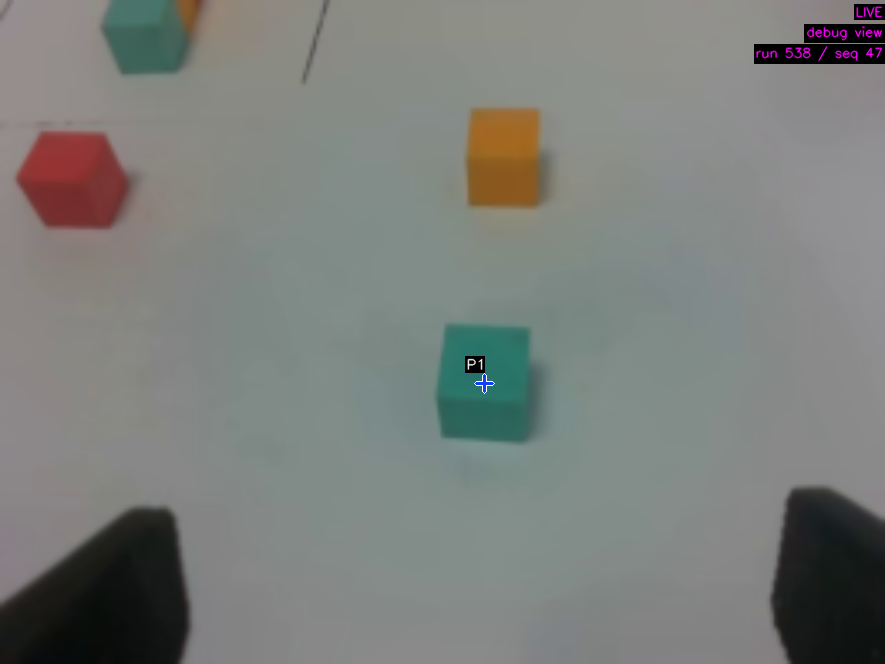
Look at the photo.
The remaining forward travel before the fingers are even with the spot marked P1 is 234 mm.
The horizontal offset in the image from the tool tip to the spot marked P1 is 16 mm to the right.
